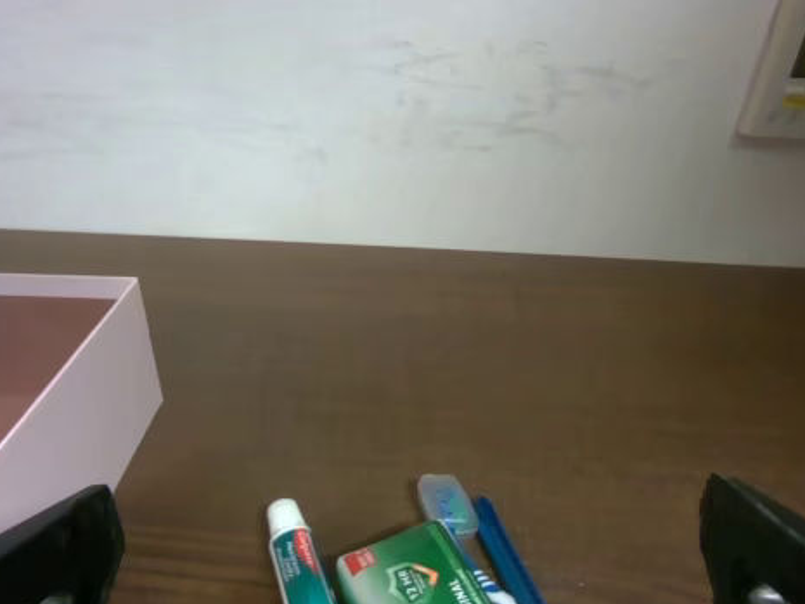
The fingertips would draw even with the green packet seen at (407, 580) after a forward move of 0.098 m.
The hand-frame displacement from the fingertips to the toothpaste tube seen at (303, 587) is 0.038 m to the left, 0.141 m down and 0.100 m forward.
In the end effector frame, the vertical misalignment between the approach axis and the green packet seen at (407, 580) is 0.134 m down.
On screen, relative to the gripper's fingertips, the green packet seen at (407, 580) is lower.
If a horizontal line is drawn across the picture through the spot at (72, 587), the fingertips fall above it.
